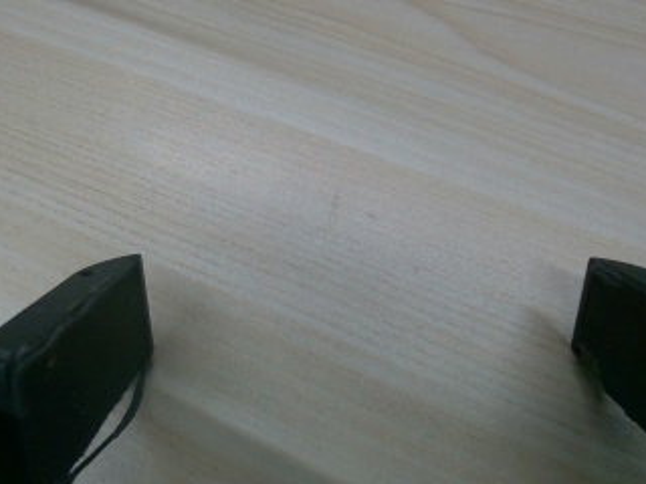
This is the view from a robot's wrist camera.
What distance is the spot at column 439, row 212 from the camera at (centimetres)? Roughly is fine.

That's 12 centimetres.

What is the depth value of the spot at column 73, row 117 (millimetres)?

Depth: 130 millimetres.

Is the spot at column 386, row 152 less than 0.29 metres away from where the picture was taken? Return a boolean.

True

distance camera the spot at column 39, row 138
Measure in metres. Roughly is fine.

I'd estimate 0.13 metres.

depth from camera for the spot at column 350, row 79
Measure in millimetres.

Around 139 millimetres.

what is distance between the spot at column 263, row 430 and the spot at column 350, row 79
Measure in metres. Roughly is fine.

About 0.10 metres apart.

